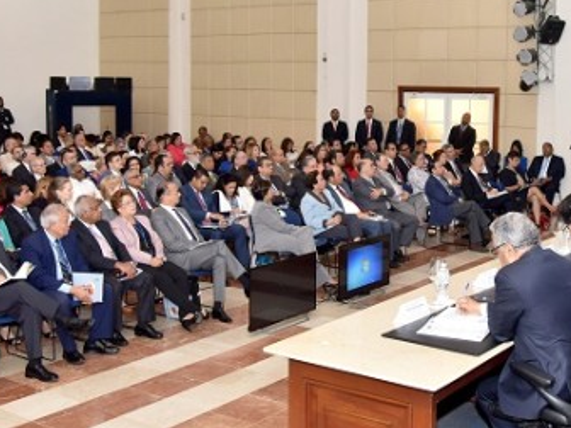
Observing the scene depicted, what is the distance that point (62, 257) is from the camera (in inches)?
297

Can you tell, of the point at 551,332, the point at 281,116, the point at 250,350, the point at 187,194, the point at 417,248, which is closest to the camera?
the point at 551,332

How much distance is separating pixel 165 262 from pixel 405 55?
985 cm

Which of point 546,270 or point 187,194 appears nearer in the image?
point 546,270

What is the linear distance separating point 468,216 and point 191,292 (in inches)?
194

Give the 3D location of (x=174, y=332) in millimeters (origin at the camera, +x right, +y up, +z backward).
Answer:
(-935, -992, -8292)

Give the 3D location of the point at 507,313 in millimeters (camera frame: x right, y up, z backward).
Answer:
(993, -446, -4438)

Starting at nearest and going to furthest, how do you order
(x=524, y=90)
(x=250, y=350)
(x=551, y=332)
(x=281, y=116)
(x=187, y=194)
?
(x=551, y=332), (x=250, y=350), (x=187, y=194), (x=524, y=90), (x=281, y=116)

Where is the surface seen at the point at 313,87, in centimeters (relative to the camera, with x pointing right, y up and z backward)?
(51, 230, -1812)

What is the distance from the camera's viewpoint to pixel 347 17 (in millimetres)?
17695

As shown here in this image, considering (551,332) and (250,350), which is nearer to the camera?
(551,332)

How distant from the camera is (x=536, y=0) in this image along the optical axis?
49.8ft

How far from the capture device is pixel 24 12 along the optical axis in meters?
19.4

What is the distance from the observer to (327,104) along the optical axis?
18.0 m

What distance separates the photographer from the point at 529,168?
14906 mm

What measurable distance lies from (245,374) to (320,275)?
2.43 m

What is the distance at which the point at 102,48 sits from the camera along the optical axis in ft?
68.9

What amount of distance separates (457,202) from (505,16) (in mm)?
4882

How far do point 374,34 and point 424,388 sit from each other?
554 inches

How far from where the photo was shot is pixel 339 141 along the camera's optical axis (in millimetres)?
16525

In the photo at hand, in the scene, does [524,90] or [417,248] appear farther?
[524,90]

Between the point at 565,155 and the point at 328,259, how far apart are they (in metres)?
6.59

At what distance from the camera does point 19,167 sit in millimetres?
11779
